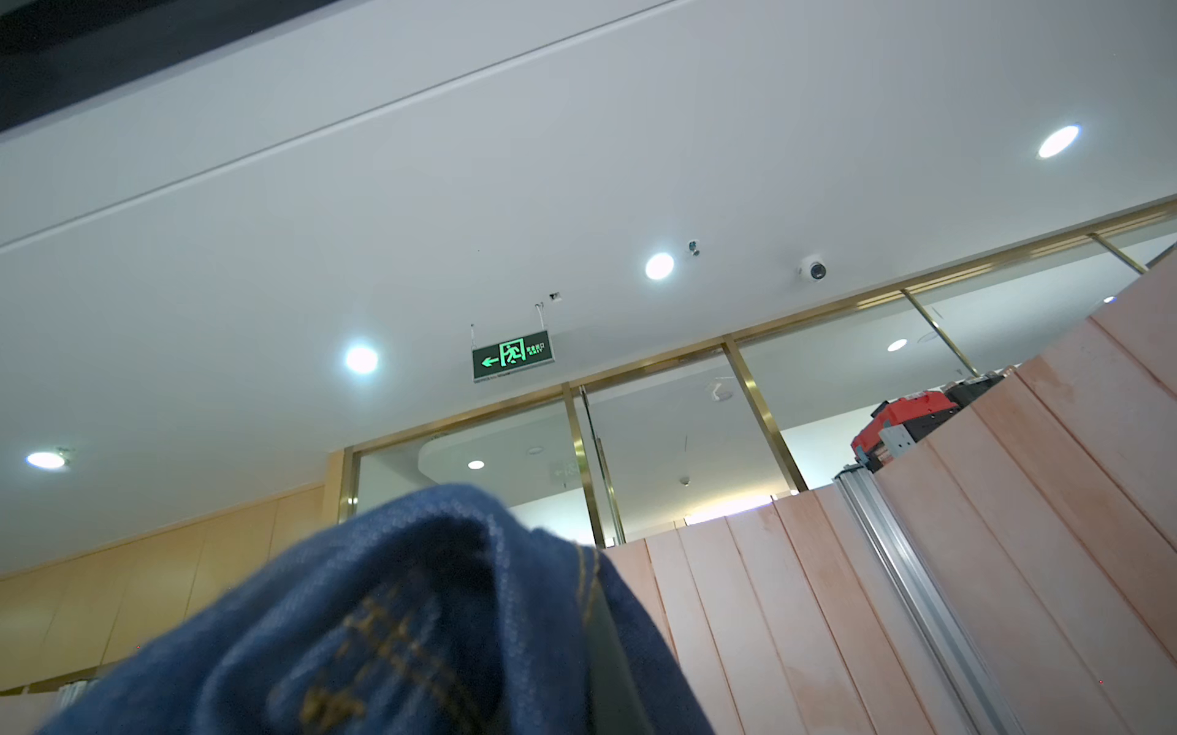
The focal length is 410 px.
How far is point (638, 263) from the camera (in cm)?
191.6
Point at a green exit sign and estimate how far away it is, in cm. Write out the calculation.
Position in the image: (521, 353)
Endpoints: (473, 366), (550, 346)
Apparent size = sqrt((550 - 473)^2 + (366 - 346)^2) = 80 px
Real size ≈ 39.5 cm
Distance = focal length * real size / apparent size = 410 * 39.5 / 80 = 202.4 cm
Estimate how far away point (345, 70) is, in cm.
132.2
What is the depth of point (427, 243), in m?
1.689
